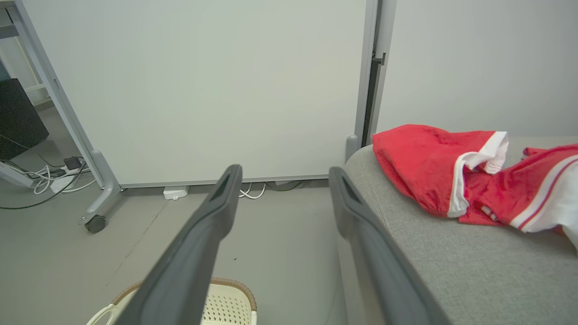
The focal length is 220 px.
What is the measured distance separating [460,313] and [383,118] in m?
0.624

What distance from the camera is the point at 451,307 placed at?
19.9 centimetres

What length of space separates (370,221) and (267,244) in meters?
0.661

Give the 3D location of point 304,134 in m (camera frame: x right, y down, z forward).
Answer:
(0.059, -0.088, 0.759)

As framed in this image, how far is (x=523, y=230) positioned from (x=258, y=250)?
1.950 feet

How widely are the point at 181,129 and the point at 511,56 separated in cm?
104.1

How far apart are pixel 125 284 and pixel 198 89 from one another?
597mm

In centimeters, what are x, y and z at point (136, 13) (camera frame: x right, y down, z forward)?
(-40.6, -39.4, 57.1)

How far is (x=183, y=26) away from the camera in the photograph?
58.9 cm

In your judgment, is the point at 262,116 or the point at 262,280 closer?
the point at 262,280

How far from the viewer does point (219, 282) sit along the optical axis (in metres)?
0.433

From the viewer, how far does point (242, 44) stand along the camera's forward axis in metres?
0.612

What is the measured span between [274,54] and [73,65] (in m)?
0.616

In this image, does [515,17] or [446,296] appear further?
[515,17]

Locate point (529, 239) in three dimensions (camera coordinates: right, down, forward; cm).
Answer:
(27.0, 8.9, 22.9)

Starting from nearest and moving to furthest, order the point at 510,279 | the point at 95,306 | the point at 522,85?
the point at 510,279 < the point at 95,306 < the point at 522,85

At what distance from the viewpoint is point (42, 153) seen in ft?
4.610

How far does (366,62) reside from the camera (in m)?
0.636

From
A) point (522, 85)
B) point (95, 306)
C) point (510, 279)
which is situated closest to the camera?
point (510, 279)

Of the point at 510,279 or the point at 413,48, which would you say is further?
the point at 413,48

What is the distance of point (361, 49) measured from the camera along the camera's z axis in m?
0.618

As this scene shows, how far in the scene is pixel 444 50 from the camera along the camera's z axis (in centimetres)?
60.6

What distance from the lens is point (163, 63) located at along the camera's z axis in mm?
639
